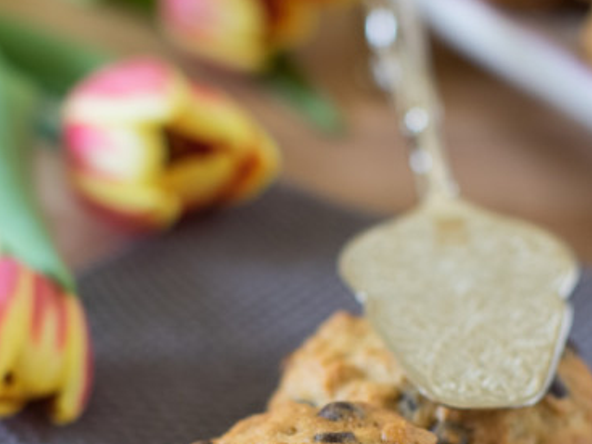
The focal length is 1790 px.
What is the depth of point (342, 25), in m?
0.566
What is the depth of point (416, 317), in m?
0.383
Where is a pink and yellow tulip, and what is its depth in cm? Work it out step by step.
Location: (160, 146)
Edges: (63, 125), (278, 170)
Size in the image = sqrt((278 - 63)^2 + (170 - 125)^2) = 220 px
True size ≈ 5.6 cm
Depth = focal length * true size / size in the image = 1790 * 5.6 / 220 = 45.6 cm
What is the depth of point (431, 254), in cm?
40.4
